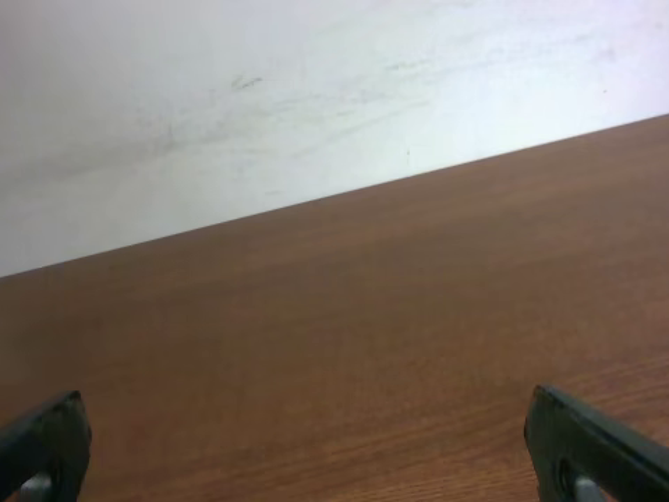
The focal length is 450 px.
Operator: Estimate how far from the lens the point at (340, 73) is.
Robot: 55.5cm.
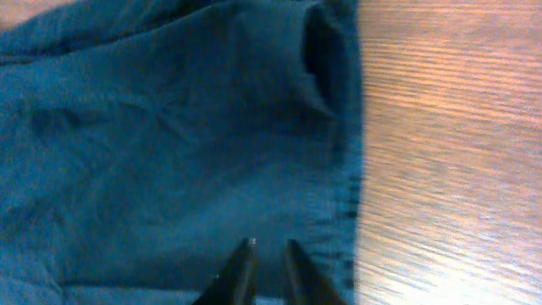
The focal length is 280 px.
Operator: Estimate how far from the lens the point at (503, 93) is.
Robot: 12.8cm.
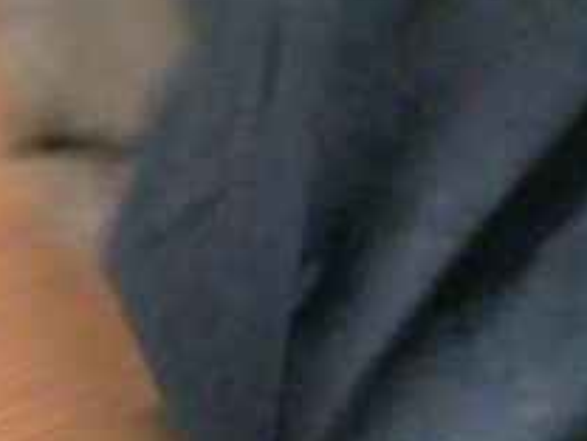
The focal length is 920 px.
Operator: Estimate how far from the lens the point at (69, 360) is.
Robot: 36.5cm.
